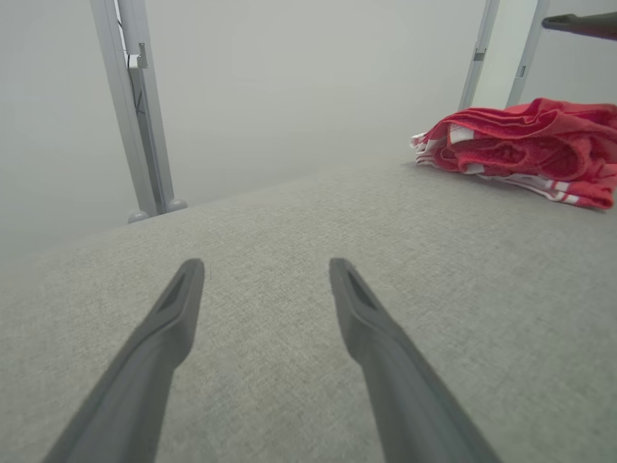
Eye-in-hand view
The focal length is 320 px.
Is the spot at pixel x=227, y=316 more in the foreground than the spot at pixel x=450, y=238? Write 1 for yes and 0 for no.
1
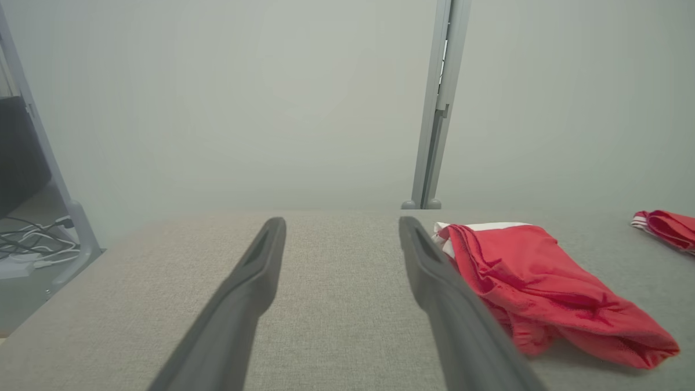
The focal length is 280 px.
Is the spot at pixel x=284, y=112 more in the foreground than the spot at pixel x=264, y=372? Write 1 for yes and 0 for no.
0
